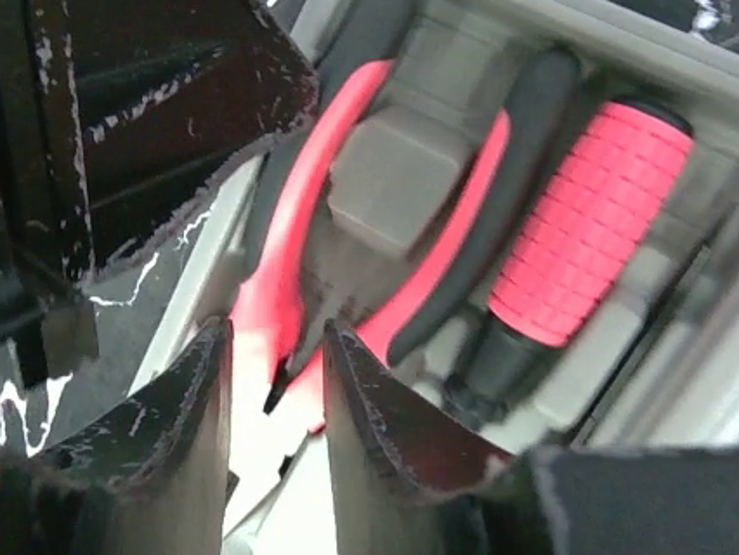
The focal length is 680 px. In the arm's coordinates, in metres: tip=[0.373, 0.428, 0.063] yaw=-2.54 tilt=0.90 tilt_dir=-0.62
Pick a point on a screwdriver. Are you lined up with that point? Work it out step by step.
Screwdriver: at (606, 193)
Spot straight below the gripper: (346, 314)
Gap right in the picture ≈ 0.065 m
Gap up in the picture ≈ 0.032 m
Picture right, in the arm's axes = (cos(yaw), sin(yaw)) = (cos(-2.54), sin(-2.54)) = (-0.824, -0.566)
Picture up, in the arm's axes = (-sin(yaw), cos(yaw)) = (0.566, -0.824)
Move = gap right * picture right + gap up * picture up = 0.065 * (-0.824, -0.566) + 0.032 * (0.566, -0.824) = (-0.035, -0.063) m
Goal = tip + move = (0.373, 0.428) + (-0.035, -0.063) = (0.338, 0.365) m
Length of the move = sqrt((-0.035)^2 + (-0.063)^2) = 0.072 m
Lined up (within 0.02 m)? 0.072 >= 0.02, so no
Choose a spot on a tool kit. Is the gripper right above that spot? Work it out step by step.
Tool kit: at (561, 205)
Spot straight below the gripper: (346, 314)
Gap right in the picture ≈ 0.056 m
Gap up in the picture ≈ 0.029 m
Picture right, in the arm's axes = (cos(yaw), sin(yaw)) = (cos(-2.54), sin(-2.54)) = (-0.824, -0.566)
Picture up, in the arm's axes = (-sin(yaw), cos(yaw)) = (0.566, -0.824)
Move = gap right * picture right + gap up * picture up = 0.056 * (-0.824, -0.566) + 0.029 * (0.566, -0.824) = (-0.030, -0.056) m
Goal = tip + move = (0.373, 0.428) + (-0.030, -0.056) = (0.343, 0.372) m
Length of the move = sqrt((-0.030)^2 + (-0.056)^2) = 0.064 m
Lined up (within 0.02 m)? 0.064 >= 0.02, so no
